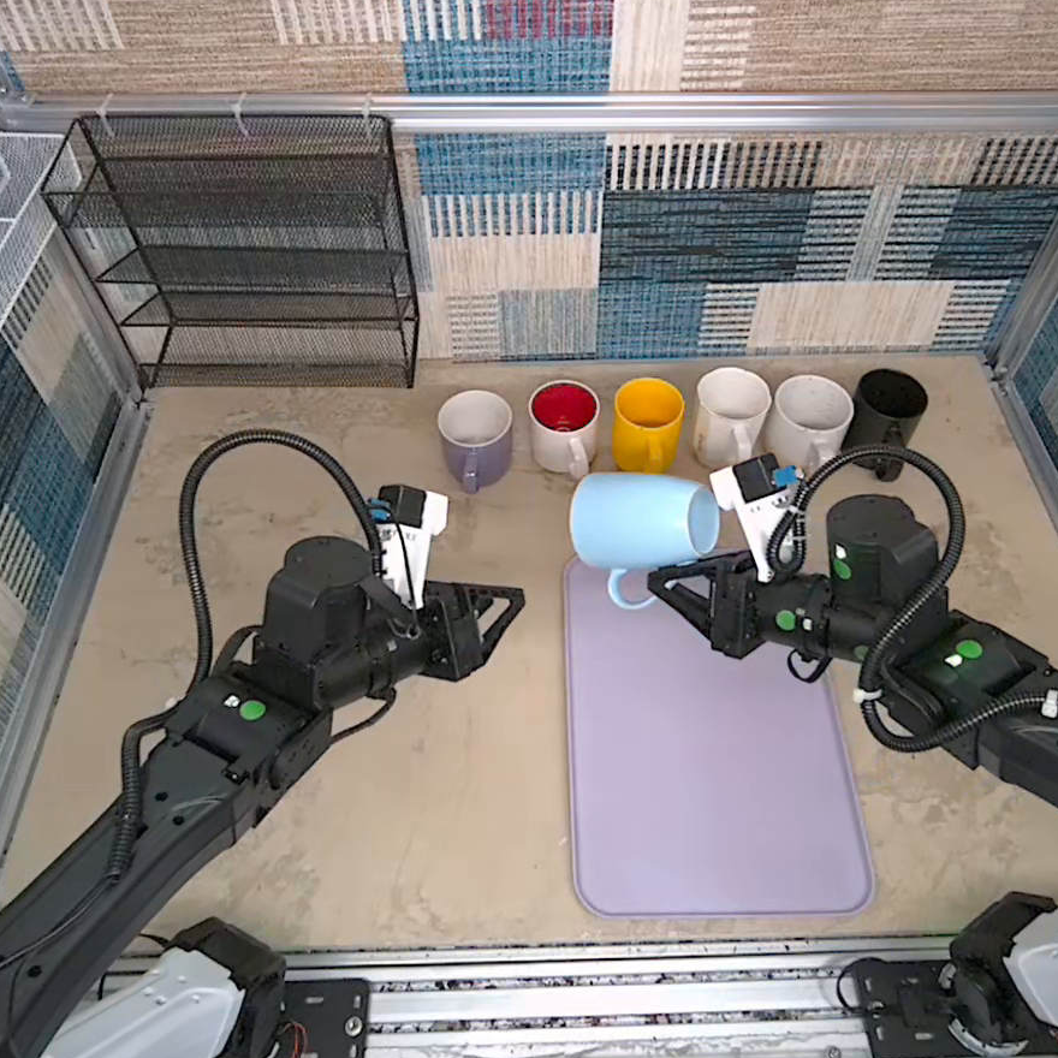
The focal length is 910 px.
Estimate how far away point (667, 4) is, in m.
0.90
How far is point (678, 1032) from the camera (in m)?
0.75
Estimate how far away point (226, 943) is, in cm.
66.9
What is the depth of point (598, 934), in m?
0.80
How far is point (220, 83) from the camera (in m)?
0.95
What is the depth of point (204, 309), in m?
1.19
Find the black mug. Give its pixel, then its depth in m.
(889, 402), 1.070 m
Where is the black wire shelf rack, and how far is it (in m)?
(230, 251), 1.124 m
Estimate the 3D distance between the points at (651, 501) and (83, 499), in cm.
78.2
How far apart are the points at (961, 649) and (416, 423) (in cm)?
73.9
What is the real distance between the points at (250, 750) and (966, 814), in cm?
67.4
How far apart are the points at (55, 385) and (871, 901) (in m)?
1.04
